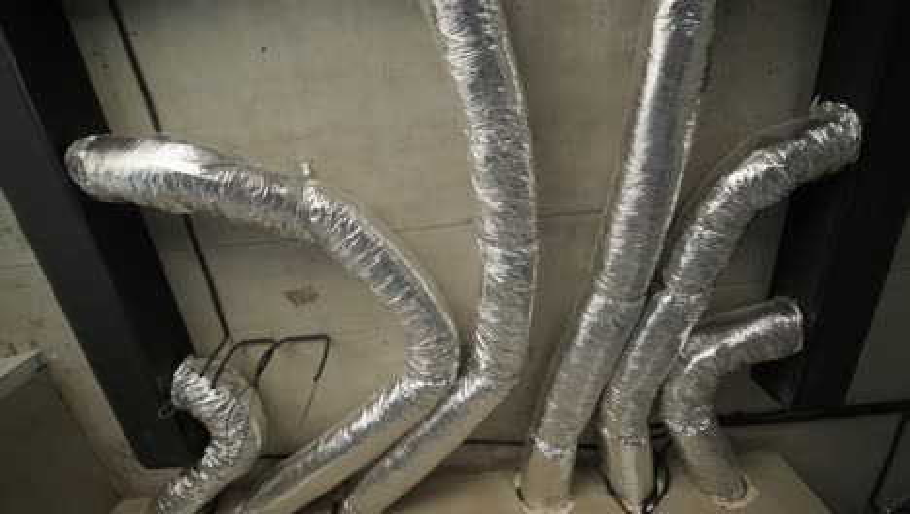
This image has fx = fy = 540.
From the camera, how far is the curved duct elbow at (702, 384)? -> I'd say 170.6 centimetres.
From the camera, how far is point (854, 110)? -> I'd say 142.0 centimetres.
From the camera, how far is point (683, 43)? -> I'd say 128.9 centimetres.
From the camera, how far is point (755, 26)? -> I'd say 151.0 centimetres.
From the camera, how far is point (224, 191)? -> I'd say 140.0 centimetres.
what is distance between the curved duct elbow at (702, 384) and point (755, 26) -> Best guess: 107.6 centimetres.
